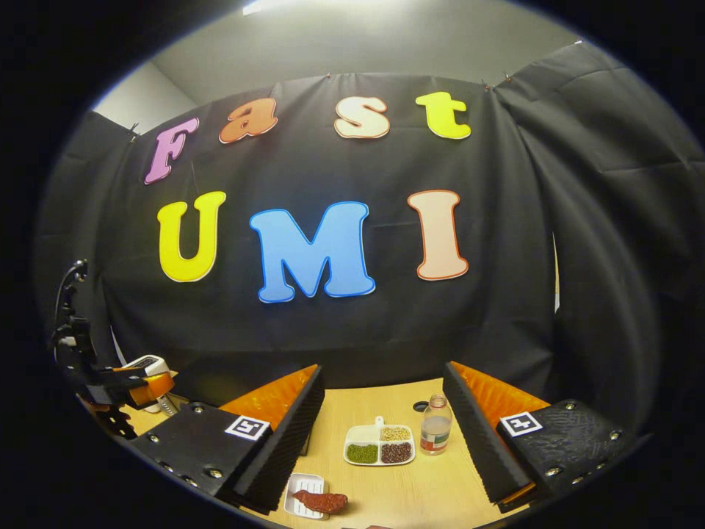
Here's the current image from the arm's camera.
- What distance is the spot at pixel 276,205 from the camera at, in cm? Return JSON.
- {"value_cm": 65.2}
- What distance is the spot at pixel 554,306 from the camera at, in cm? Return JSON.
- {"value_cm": 52.5}
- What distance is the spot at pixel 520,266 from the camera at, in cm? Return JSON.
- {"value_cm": 59.3}
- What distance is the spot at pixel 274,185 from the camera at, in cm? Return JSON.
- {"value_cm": 65.1}
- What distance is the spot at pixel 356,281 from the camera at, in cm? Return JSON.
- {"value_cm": 65.8}
